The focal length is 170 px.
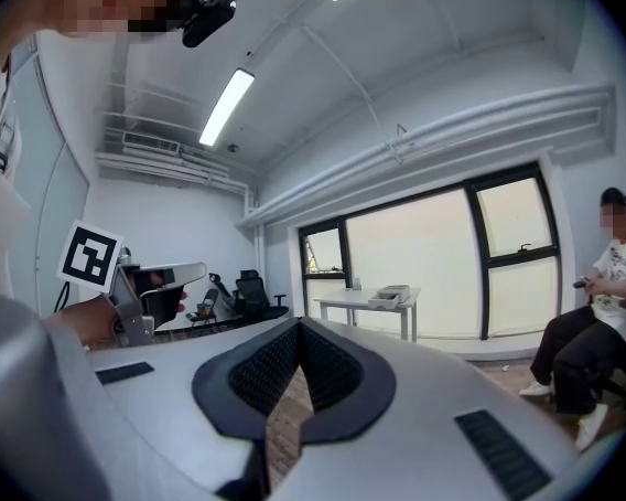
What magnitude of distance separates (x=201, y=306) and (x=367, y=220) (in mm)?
2791

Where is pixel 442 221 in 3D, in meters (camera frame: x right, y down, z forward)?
(1.473, -0.303, 1.621)

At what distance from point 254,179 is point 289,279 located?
228.7 cm

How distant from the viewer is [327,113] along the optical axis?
200.3 cm

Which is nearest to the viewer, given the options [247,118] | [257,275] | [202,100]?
[202,100]

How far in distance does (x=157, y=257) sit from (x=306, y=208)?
2.596 metres

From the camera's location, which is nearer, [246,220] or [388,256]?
[388,256]

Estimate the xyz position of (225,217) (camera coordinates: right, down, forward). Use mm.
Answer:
(-1724, -626, 2966)

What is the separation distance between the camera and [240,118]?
1907 millimetres

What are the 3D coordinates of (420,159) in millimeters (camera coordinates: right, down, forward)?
(1118, -904, 1406)

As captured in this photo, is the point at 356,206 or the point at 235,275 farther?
the point at 235,275

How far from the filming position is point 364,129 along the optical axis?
170.2cm

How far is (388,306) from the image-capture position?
1031 millimetres

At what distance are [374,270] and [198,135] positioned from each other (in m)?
3.472

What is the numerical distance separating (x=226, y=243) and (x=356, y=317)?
8.561 feet

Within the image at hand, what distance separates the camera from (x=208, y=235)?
270.9cm

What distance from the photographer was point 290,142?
255.1 centimetres

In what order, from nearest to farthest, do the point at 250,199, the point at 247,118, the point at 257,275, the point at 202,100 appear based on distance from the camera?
the point at 202,100 → the point at 247,118 → the point at 257,275 → the point at 250,199

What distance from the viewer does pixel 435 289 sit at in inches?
65.81

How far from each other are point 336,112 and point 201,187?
8.984 feet

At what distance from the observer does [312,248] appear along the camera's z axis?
9.974ft

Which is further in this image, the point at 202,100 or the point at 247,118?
the point at 247,118

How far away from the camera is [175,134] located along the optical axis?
182.7 cm
